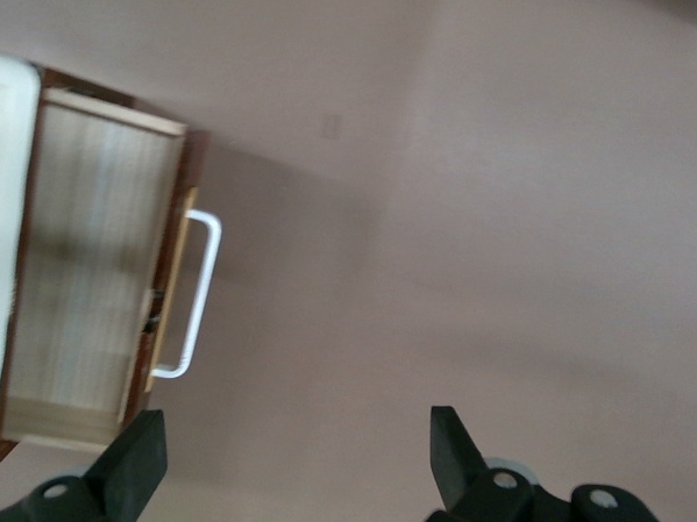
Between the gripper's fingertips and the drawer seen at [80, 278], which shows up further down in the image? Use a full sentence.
The gripper's fingertips are further down in the image.
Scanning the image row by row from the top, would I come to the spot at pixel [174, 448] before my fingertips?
No.
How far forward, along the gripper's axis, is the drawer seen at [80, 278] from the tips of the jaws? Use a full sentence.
The axial distance from the jaws to the drawer is 281 mm.
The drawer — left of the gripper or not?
Yes.
